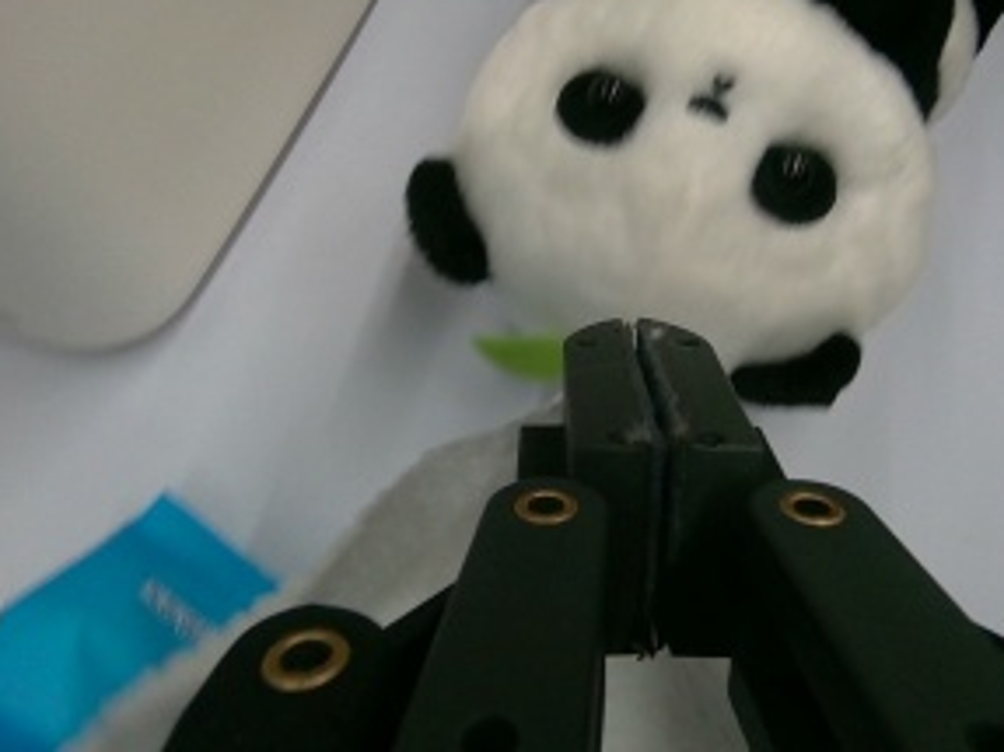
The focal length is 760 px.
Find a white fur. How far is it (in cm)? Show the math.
Pixel: (627, 229)
Opposite edges: (466, 114), (926, 204)
Size in the image = sqrt((926 - 466)^2 + (204 - 114)^2) = 469 px
Actual size: about 12.3 cm
Depth = focal length * actual size / size in the image = 760 * 12.3 / 469 = 19.9 cm
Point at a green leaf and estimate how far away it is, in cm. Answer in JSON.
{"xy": [522, 355], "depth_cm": 21.2}
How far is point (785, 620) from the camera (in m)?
0.07
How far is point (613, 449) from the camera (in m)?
0.08
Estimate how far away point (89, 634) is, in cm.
16.0
